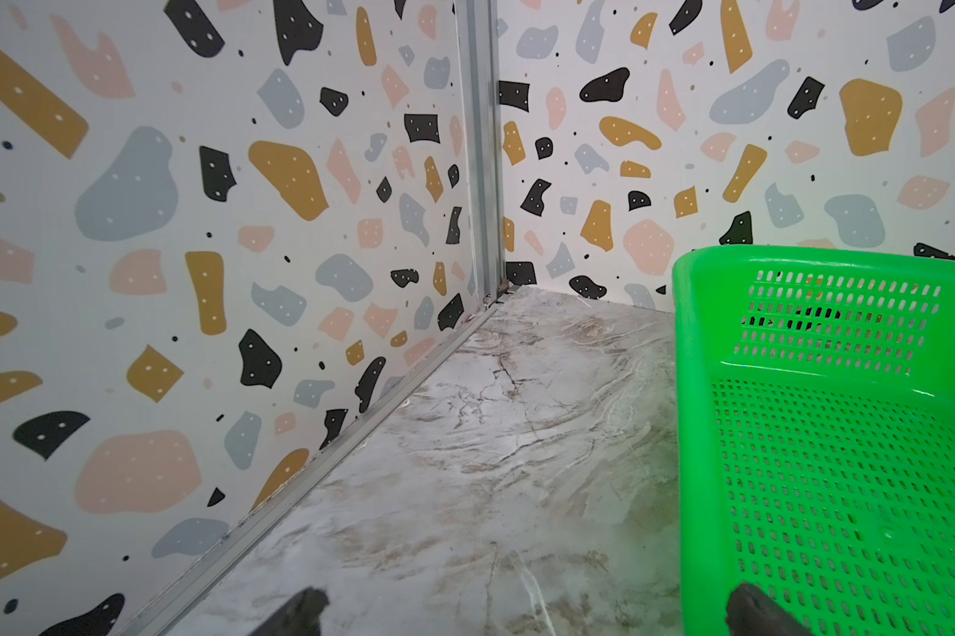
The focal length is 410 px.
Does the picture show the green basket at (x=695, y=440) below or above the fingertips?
above

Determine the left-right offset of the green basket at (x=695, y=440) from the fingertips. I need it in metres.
0.07 right

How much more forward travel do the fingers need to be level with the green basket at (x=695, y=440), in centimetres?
7

